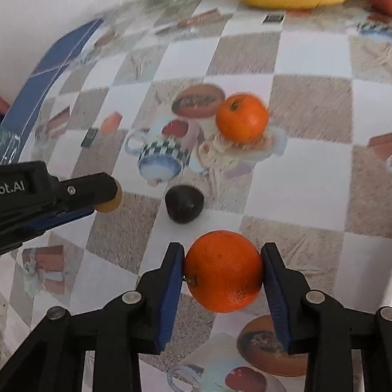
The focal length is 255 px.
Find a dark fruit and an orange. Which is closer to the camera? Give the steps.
Dark fruit: pixel (184, 203), depth ≈ 16.6 cm
Orange: pixel (223, 276), depth ≈ 10.3 cm
Depths: 10.3 < 16.6
Closer to the camera: orange
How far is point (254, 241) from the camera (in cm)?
15.8
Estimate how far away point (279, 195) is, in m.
0.163
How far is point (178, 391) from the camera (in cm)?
12.9
